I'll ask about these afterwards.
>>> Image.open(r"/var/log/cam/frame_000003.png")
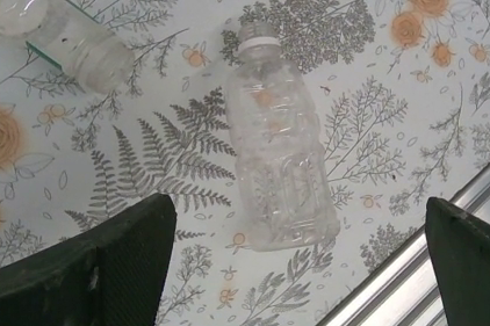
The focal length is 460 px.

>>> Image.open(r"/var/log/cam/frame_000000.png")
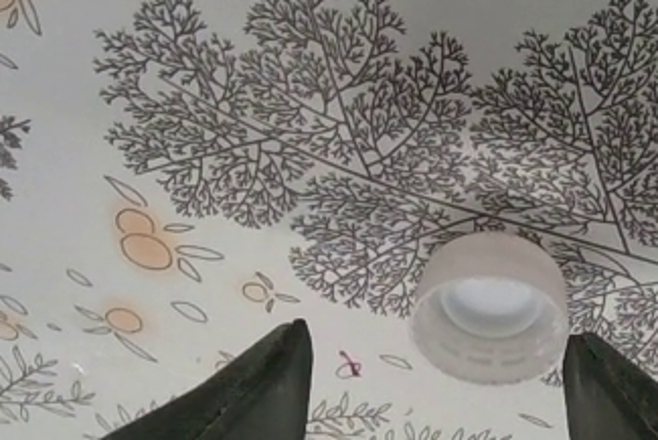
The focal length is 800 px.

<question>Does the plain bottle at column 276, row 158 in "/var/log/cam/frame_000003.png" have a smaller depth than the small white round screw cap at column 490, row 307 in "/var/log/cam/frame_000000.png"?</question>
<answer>Nope.</answer>
